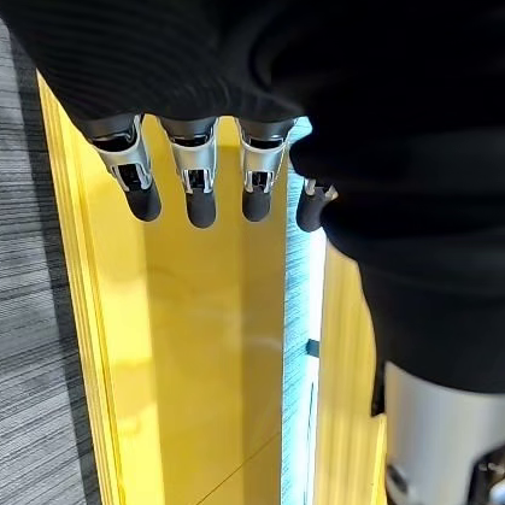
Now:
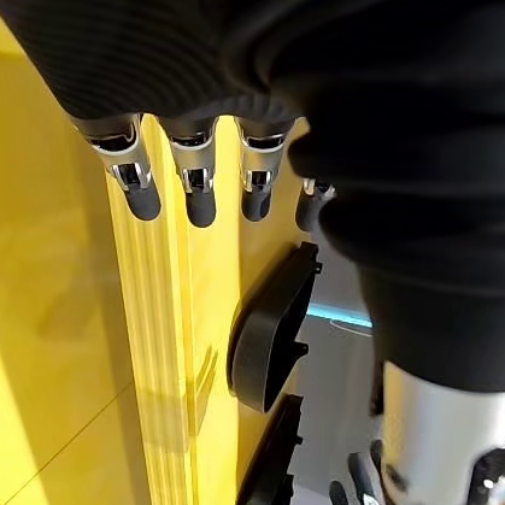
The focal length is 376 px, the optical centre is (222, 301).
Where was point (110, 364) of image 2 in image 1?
[242, 430]
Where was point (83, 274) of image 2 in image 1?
[231, 337]
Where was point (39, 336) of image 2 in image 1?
[188, 392]
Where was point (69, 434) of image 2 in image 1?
[197, 496]
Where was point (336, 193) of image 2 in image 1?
on the gripper
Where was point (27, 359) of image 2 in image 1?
[175, 413]
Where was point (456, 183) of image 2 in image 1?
on the gripper
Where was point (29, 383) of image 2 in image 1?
[173, 437]
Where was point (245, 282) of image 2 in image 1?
hidden
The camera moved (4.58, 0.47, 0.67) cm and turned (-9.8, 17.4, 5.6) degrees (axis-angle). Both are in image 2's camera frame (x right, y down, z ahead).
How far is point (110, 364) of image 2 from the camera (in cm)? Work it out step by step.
Same point in image 1: (242, 430)
Lens distortion: small
Corrected for the turn = (242, 430) rotated by (9.8, -17.4, -5.6) degrees = (137, 367)
Shift in x = 137 - 110 = 27 px
Pixels from centre = 137 - 222 = -85 px
Depth = (focal length · move right - pixels from centre · move ahead) / shift = (376 · 4.58 - (-85) · 0.67) / 27 = (1722.08 - (-56.95)) / 27 = 1779.03 / 27 = 65.9 cm
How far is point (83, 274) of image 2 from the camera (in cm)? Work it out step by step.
Same point in image 1: (231, 337)
Lens distortion: small
Corrected for the turn = (231, 337) rotated by (9.8, -17.4, -5.6) degrees = (114, 277)
Shift in x = 114 - 83 = 31 px
Pixels from centre = 114 - 222 = -108 px
Depth = (focal length · move right - pixels from centre · move ahead) / shift = (376 · 4.58 - (-108) · 0.67) / 31 = (1722.08 - (-72.36)) / 31 = 1794.44 / 31 = 57.9 cm
